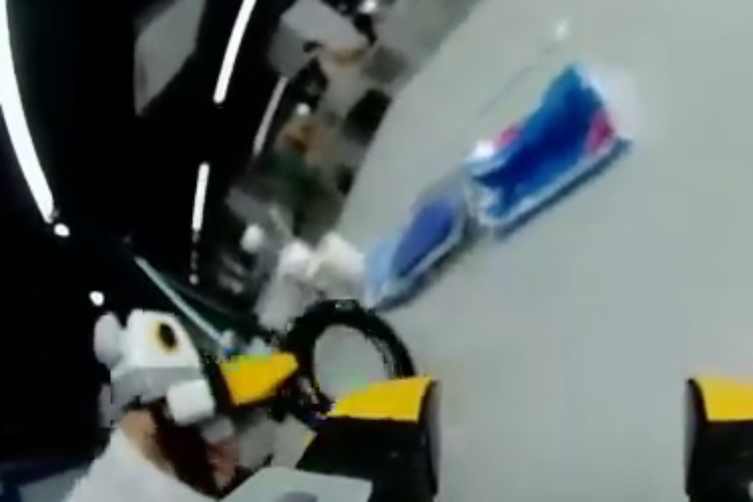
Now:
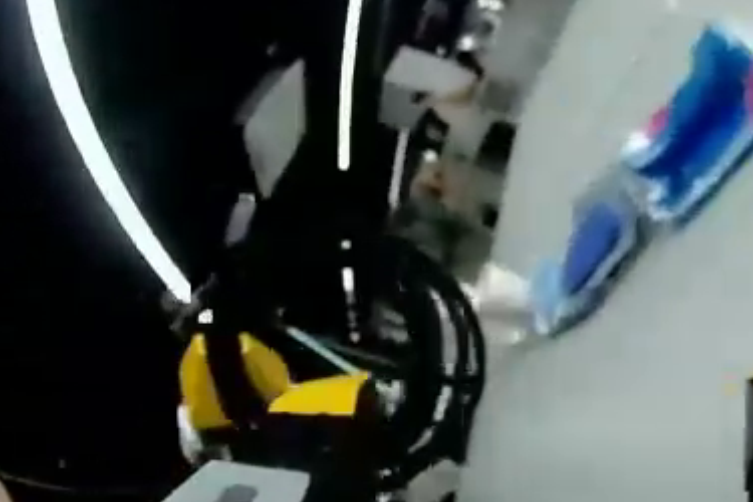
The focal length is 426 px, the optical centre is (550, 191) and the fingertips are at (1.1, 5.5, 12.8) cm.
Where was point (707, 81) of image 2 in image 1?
[557, 113]
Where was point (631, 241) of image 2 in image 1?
[457, 239]
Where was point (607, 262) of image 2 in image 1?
[433, 254]
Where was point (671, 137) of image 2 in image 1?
[512, 155]
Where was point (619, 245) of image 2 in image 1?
[447, 241]
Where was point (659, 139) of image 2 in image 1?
[502, 154]
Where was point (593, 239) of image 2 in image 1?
[425, 231]
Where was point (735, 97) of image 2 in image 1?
[578, 133]
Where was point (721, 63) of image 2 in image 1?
[573, 100]
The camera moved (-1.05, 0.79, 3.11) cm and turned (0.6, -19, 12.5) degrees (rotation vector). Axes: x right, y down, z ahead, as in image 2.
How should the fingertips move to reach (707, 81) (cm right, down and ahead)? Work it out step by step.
In image 1: (557, 113)
Lens distortion: too large to triangulate
Depth by eye ≈ 24.7 cm
Right of the camera ≈ 9.8 cm
Down from the camera ≈ -6.9 cm
Offset = (right, down, depth) − fingertips = (9.8, -6.9, 24.7) − (1.1, 5.5, 12.8) = (8.7, -12.4, 11.9) cm
Would closing now pinch that exact spot? no
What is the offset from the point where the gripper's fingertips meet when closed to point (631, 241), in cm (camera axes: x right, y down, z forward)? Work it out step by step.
In image 1: (457, 239)
Lens distortion: too large to triangulate
Depth by eye ≈ 32.5 cm
Right of the camera = (x − centre x) × depth ÷ focal length = (631 − 550) × 32.5 ÷ 426 = 6.2 cm
Down from the camera = (y − centre y) × depth ÷ focal length = (241 − 191) × 32.5 ÷ 426 = 3.8 cm
Offset = (right, down, depth) − fingertips = (6.2, 3.8, 32.5) − (1.1, 5.5, 12.8) = (5.1, -1.7, 19.7) cm
Would closing now pinch that exact spot? no
